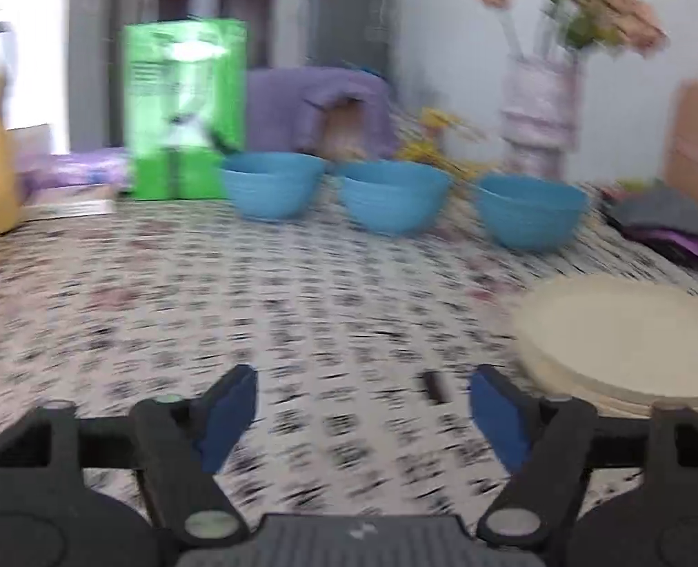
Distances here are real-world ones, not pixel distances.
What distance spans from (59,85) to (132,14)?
177.8 centimetres

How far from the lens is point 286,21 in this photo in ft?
14.831

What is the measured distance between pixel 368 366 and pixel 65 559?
33.2 centimetres

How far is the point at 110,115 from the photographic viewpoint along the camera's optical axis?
3534 mm

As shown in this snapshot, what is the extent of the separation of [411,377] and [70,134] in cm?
303.2

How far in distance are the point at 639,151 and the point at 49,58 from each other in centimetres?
291.7

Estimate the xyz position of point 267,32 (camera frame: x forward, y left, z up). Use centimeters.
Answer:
(458.7, 82.0, 244.8)

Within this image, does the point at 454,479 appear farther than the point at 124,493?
Yes

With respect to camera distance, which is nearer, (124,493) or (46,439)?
(46,439)

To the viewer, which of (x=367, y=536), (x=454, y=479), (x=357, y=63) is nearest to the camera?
(x=367, y=536)

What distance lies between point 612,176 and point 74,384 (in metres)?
1.203

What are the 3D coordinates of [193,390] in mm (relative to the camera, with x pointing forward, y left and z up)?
(340, 107, -75)

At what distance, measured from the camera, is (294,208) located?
664 millimetres

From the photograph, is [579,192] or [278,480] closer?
[278,480]

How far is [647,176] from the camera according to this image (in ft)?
3.233

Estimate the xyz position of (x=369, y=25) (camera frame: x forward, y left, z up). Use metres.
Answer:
(3.075, -0.125, 1.684)

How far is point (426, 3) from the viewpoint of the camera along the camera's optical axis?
242.5 centimetres

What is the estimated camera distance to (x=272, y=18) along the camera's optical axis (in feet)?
14.793

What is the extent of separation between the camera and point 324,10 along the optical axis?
9.912ft

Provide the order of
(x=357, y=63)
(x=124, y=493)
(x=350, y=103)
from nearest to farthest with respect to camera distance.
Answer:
(x=124, y=493)
(x=350, y=103)
(x=357, y=63)

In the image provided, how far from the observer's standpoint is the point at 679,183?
70.9cm

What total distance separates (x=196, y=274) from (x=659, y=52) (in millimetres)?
1028

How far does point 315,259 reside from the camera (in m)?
0.563
